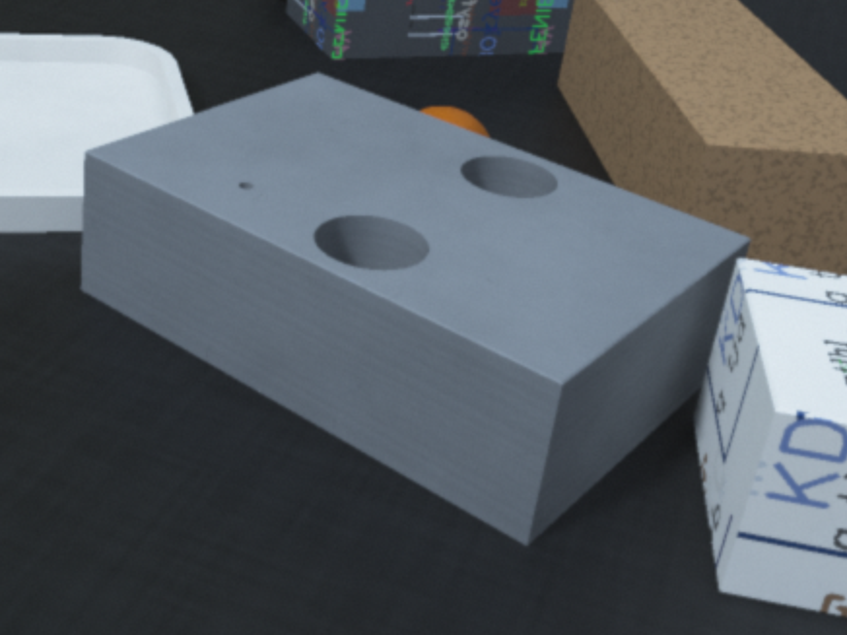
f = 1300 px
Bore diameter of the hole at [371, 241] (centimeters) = 3.2
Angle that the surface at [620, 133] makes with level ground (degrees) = 90
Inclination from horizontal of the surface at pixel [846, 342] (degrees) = 0
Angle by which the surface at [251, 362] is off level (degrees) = 90
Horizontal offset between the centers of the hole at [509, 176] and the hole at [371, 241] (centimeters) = 6.9
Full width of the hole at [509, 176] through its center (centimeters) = 3.1
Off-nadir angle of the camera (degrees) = 60
